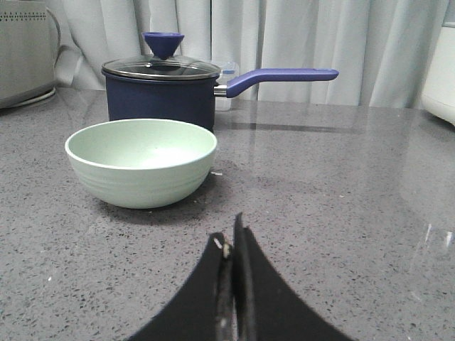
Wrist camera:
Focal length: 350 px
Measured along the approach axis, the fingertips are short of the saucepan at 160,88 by 0.350 meters.
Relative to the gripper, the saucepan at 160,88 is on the left.
